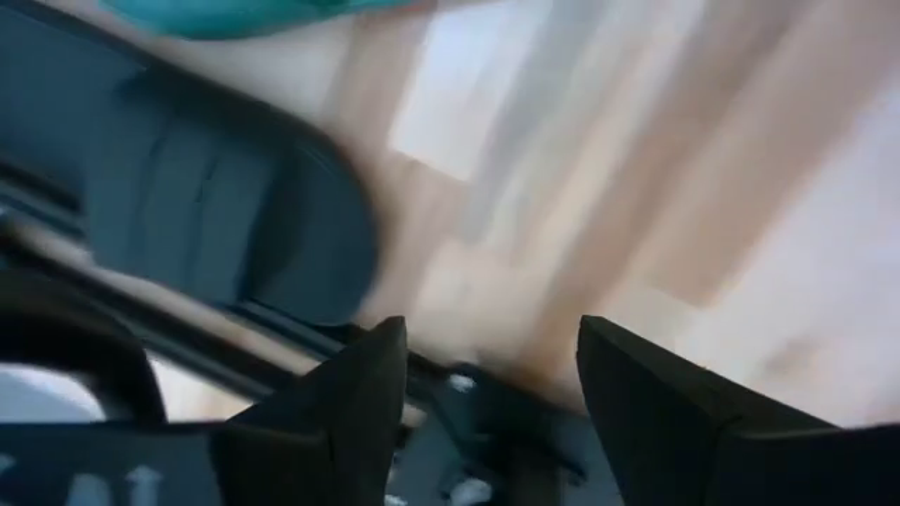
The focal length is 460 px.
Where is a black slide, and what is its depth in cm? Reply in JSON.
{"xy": [207, 196], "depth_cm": 19.3}
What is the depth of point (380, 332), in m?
0.094
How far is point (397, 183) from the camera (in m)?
0.230
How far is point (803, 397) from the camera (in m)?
0.235
